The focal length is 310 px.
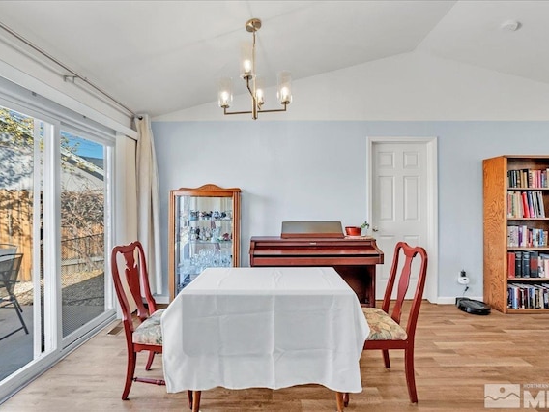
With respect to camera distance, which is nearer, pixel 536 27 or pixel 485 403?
pixel 485 403

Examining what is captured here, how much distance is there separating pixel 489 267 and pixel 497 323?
0.73m

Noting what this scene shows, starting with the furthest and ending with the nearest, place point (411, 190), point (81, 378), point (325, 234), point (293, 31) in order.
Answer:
point (411, 190) > point (325, 234) > point (293, 31) > point (81, 378)

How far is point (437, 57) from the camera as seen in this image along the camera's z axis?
3.63 metres

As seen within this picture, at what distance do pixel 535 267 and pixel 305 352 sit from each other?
330 centimetres

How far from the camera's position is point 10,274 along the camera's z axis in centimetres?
204

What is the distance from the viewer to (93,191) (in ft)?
10.0

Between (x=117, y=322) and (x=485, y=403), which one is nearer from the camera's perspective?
(x=485, y=403)

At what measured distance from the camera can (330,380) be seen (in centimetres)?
160

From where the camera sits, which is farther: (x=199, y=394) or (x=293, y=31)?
(x=293, y=31)

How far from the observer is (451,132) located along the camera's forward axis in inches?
145

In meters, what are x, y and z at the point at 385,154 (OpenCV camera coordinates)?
(1.36, -0.63, 3.80)

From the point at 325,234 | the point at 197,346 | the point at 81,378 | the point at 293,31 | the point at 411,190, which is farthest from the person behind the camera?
the point at 411,190

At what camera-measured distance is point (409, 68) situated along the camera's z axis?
3.65 m

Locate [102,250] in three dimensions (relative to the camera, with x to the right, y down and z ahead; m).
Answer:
(-1.77, 0.46, 3.21)

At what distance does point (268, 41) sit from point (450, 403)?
2945mm

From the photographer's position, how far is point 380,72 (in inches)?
144

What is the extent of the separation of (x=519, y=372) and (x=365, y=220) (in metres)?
1.91

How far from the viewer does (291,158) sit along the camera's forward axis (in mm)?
3693

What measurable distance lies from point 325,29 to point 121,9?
1.64 m

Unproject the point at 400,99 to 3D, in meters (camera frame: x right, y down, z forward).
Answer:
(1.49, -1.26, 3.68)

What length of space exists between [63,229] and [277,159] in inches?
88.2

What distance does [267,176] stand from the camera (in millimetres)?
3696
